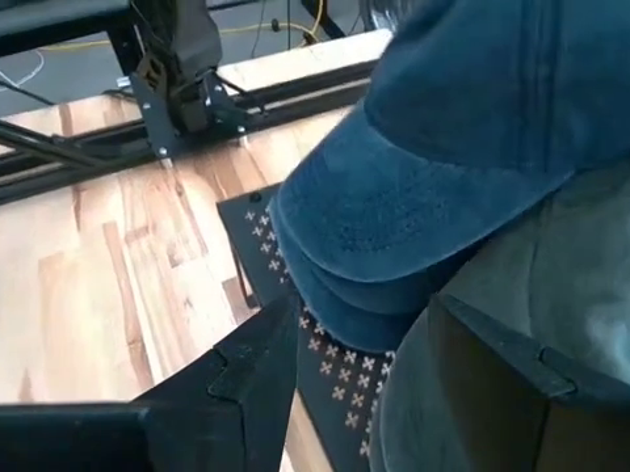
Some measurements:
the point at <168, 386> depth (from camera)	6 centimeters
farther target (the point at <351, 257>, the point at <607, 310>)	The point at <351, 257>
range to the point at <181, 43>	47 centimeters
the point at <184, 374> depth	7 centimeters
